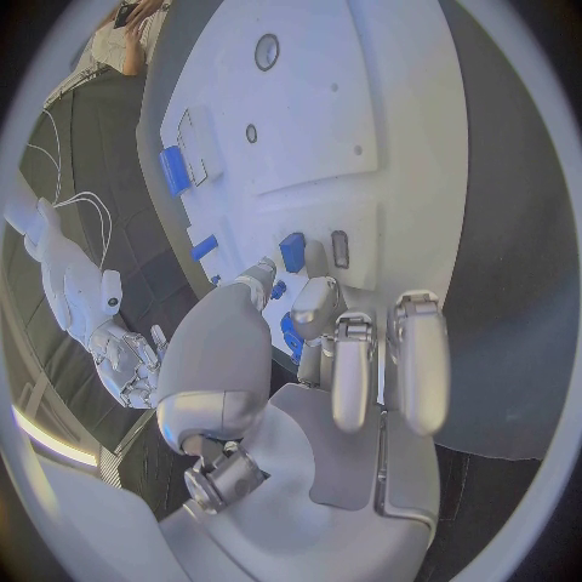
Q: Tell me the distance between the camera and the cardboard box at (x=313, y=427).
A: cardboard box not found
Q: What's the depth to point (x=153, y=257)?
A: about 837 millimetres
Q: Need the closer of point (x=268, y=114) and point (x=183, y=309) to the camera.
A: point (x=268, y=114)
